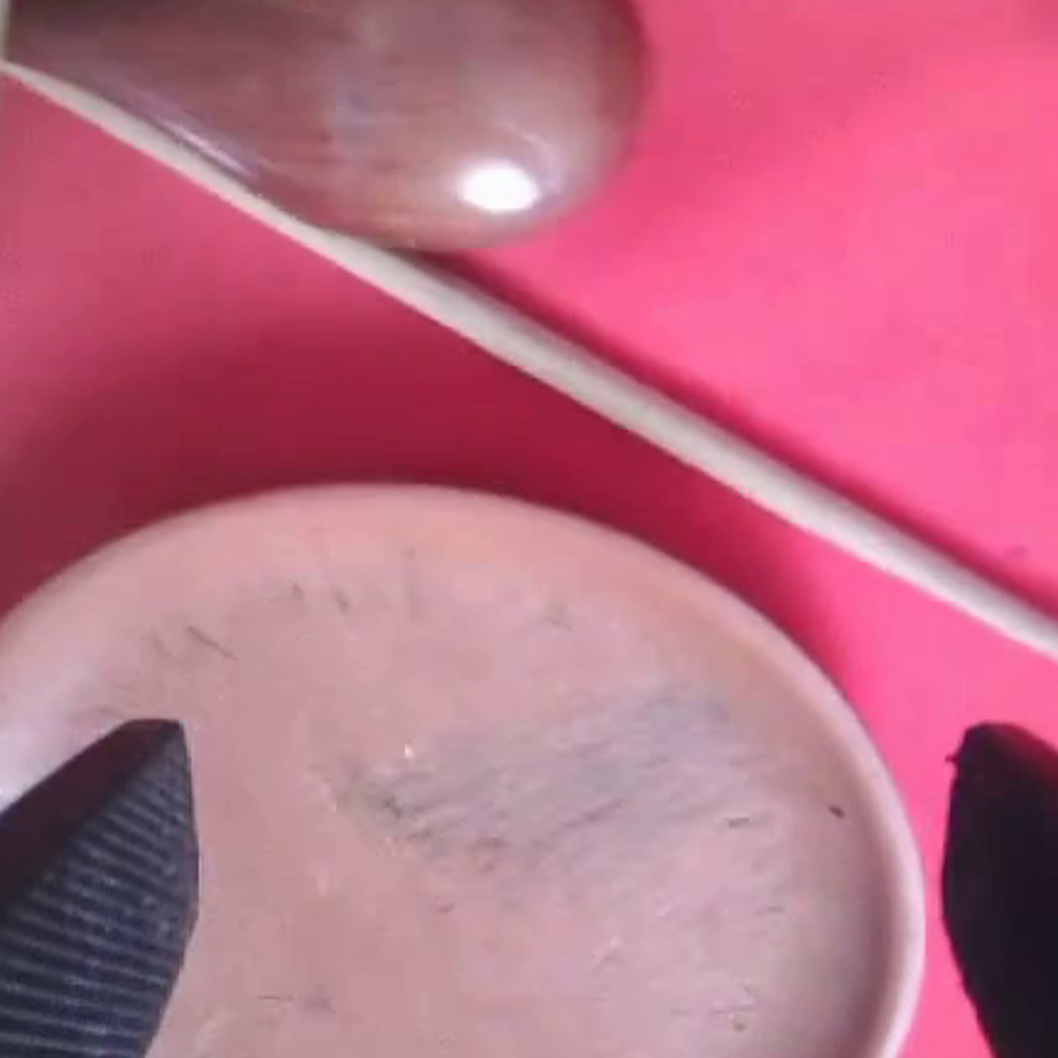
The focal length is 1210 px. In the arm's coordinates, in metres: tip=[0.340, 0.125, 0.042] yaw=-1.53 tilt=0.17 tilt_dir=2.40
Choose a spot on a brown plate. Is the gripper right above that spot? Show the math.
Brown plate: pixel (558, 843)
Going straight down, the gripper lands at: (599, 573)
Error right in the image ≈ -0.004 m
Error up in the image ≈ -0.047 m
Image right, in the arm's axes = (cos(yaw), sin(yaw)) = (cos(-1.53), sin(-1.53)) = (0.041, -0.999)
Image up, in the arm's axes = (-sin(yaw), cos(yaw)) = (0.999, 0.041)
Move = error right · image right + error up · image up = -0.004 · (0.041, -0.999) + (-0.047) · (0.999, 0.041) = (-0.047, 0.002) m
New position = tip + move = (0.340, 0.125) + (-0.047, 0.002) = (0.293, 0.127) m
Length of the move = √((-0.047)² + 0.002²) = 0.047 m
Lined up (within 0.02 m)? 0.047 ≥ 0.02, so no
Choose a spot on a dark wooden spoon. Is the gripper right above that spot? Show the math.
Dark wooden spoon: pixel (420, 92)
Going straight down, the gripper lands at: (599, 573)
Error right in the image ≈ -0.021 m
Error up in the image ≈ 0.060 m
Image right, in the arm's axes = (cos(yaw), sin(yaw)) = (cos(-1.53), sin(-1.53)) = (0.041, -0.999)
Image up, in the arm's axes = (-sin(yaw), cos(yaw)) = (0.999, 0.041)
Move = error right · image right + error up · image up = -0.021 · (0.041, -0.999) + 0.060 · (0.999, 0.041) = (0.059, 0.023) m
New position = tip + move = (0.340, 0.125) + (0.059, 0.023) = (0.399, 0.148) m
Length of the move = √(0.059² + 0.023²) = 0.063 m
Lined up (within 0.02 m)? 0.063 ≥ 0.02, so no
